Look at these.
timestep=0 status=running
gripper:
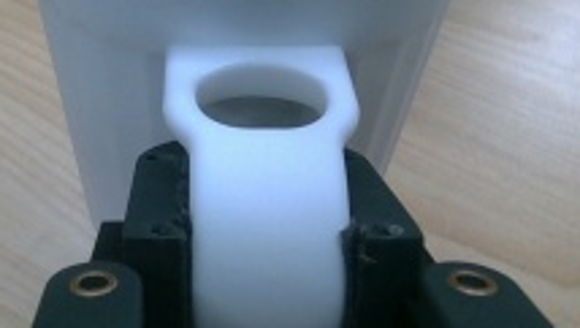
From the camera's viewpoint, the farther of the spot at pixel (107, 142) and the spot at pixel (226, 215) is the spot at pixel (107, 142).
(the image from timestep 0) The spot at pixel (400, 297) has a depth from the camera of 79 millimetres.
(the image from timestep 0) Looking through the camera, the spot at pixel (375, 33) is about 100 millimetres away.
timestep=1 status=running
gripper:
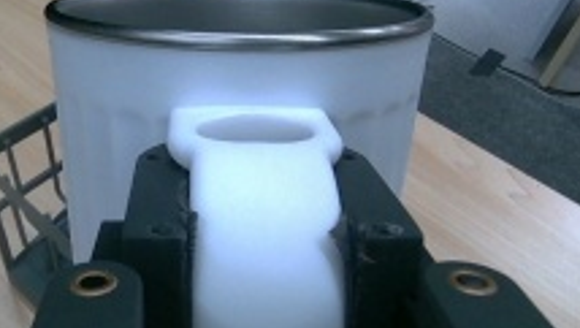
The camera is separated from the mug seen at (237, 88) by 102 millimetres.
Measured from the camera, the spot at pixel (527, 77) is 1604 millimetres away.
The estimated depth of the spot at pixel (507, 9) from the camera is 1820 millimetres.
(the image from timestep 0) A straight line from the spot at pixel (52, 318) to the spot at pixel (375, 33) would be 67 millimetres long.
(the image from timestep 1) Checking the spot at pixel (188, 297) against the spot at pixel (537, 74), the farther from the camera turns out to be the spot at pixel (537, 74).
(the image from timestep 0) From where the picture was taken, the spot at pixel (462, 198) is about 212 millimetres away.
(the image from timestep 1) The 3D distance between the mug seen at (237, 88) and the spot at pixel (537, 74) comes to 1655 millimetres.
